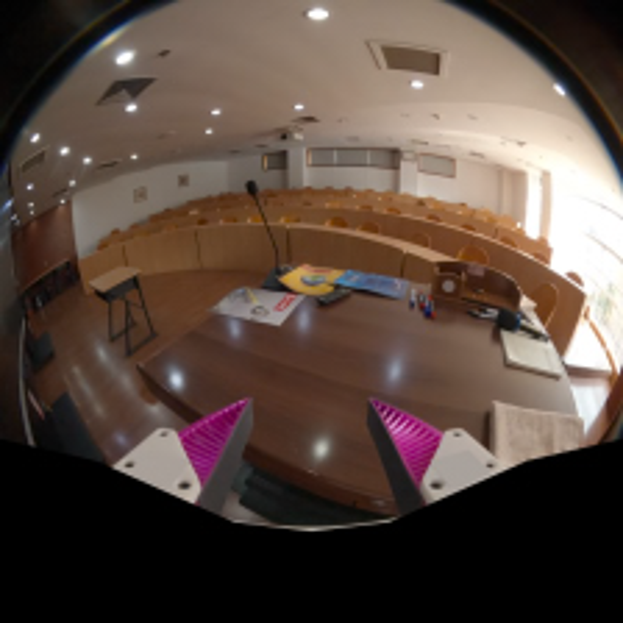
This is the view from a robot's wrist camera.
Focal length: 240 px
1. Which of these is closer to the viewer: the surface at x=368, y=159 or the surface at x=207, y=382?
the surface at x=207, y=382
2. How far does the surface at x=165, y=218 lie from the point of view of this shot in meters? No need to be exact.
4.8 meters
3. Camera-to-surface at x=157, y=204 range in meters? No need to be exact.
5.2 meters
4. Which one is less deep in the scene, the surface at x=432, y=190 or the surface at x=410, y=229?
the surface at x=410, y=229
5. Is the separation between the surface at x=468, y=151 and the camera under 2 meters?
no
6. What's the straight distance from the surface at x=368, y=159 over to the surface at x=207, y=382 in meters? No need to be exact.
7.6 meters
